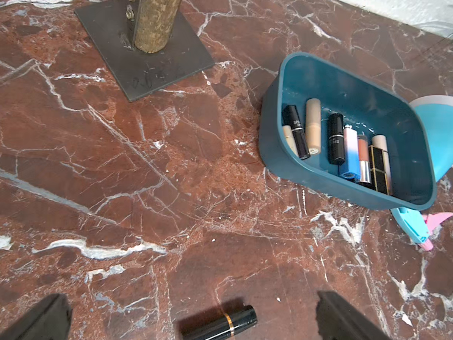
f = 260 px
**Horizontal and vertical move so the jaws point at the black lipstick located at column 220, row 329?**
right by 1.1 inches and down by 6.2 inches

**In this wrist-cam shot, is the storage box located at column 273, row 139 on the left or the right side of the fingers?**
right

**How far from the camera would you say the black lipstick located at column 220, row 329 is?**
9.7 inches

**Measured only along the gripper's pointing direction, how far away from the fingertips is the storage box located at column 273, row 139?**
8.6 inches

